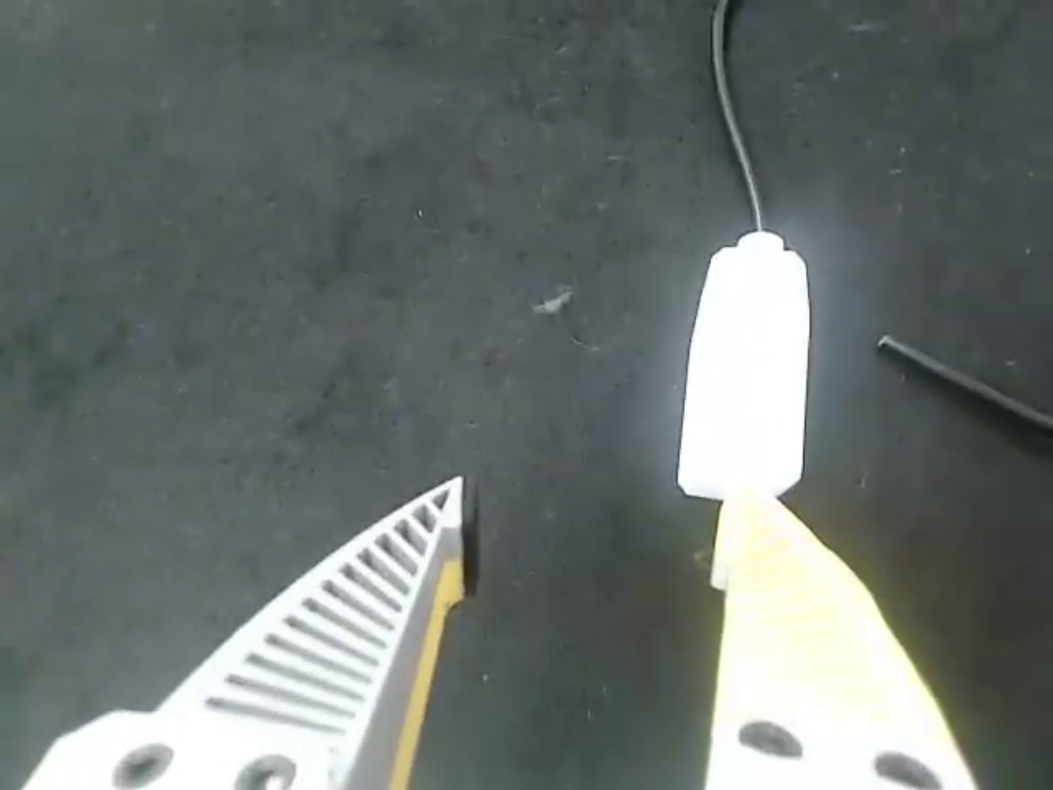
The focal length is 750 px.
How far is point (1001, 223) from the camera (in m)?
0.172
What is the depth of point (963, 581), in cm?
15.6
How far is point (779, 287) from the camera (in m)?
0.147
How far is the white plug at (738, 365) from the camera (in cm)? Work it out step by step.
Physical span ≈ 2.2 cm
Edge pixels: (688, 362), (807, 370)
Span in pixels = √((807 - 688)² + (370 - 362)²) = 119 px
Depth = focal length × physical span / span in pixels = 750 × 2.2 / 119 = 13.9 cm
